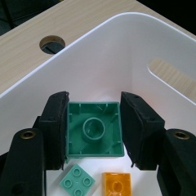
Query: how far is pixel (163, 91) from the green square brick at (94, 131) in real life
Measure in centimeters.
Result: 15.9 cm or so.
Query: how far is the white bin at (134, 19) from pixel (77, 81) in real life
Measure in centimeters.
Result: 8.6 cm or so.
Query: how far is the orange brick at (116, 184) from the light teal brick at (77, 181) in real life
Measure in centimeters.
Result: 4.6 cm or so.
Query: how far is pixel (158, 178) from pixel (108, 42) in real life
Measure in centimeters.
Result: 15.0 cm or so.
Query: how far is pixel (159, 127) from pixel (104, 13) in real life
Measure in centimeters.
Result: 38.5 cm or so.
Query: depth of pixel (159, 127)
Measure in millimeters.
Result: Approximately 77 mm.
